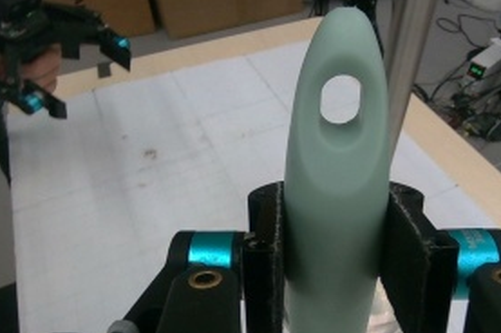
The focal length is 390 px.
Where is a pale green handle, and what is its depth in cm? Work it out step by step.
Pixel: (337, 154)
Opposite edges: (286, 212), (384, 212)
Size in pixels = 384 - 286 = 98 px
True size ~ 2.2 cm
Depth = focal length * true size / size in pixels = 390 * 2.2 / 98 = 8.8 cm
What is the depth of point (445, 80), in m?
1.758
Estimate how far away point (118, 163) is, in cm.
50.7
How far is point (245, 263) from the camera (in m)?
0.072
